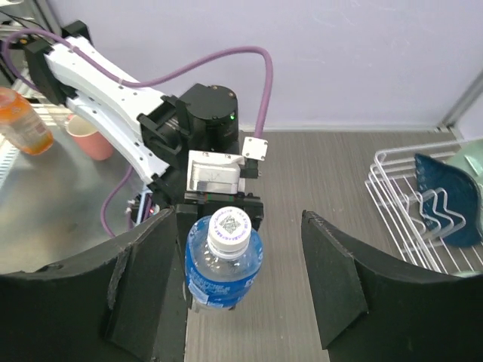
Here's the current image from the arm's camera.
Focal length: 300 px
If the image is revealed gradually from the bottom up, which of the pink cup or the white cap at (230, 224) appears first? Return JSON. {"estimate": "the white cap"}
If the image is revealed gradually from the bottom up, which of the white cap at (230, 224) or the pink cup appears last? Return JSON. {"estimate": "the pink cup"}
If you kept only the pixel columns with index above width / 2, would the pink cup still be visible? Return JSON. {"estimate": "no"}
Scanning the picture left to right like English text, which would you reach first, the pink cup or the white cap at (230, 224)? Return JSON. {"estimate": "the pink cup"}
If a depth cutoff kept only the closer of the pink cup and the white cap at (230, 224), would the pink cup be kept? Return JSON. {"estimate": "no"}
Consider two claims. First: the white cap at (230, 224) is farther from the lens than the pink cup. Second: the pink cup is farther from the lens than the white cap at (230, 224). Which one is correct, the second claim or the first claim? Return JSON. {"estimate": "the second claim"}
